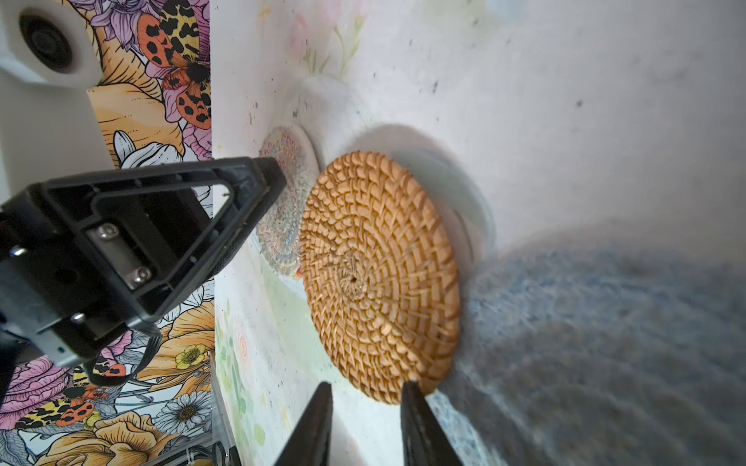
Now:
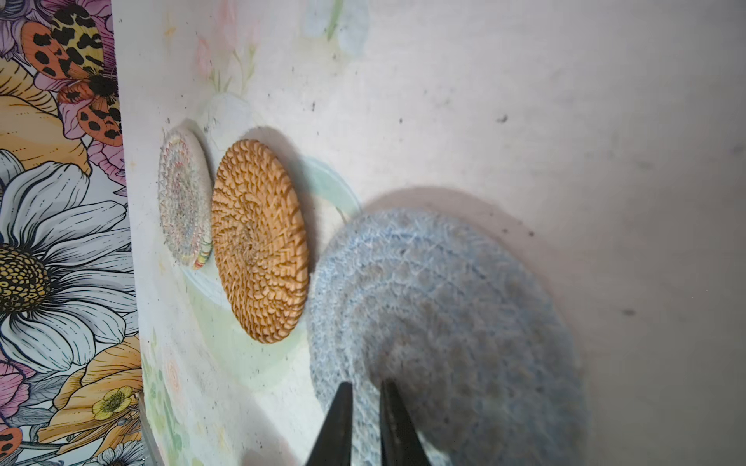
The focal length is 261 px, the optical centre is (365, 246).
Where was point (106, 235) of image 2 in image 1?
hidden
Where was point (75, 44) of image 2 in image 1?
[177, 34]
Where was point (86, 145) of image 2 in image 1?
[182, 127]
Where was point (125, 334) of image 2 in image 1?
[203, 299]
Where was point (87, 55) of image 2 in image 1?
[186, 43]
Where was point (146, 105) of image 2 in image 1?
[236, 89]
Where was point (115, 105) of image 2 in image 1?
[207, 90]
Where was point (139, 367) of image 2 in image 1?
[212, 329]
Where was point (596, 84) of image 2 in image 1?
out of view
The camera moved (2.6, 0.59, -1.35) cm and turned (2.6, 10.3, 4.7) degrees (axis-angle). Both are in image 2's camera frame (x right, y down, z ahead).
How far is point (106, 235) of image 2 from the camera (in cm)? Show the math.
In image 1: hidden, so can't triangulate
Estimated depth ~ 41.9 cm
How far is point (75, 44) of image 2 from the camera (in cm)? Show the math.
In image 1: (177, 34)
Lens distortion: small, but non-square pixels can throw off triangulation
Estimated depth ~ 33.7 cm
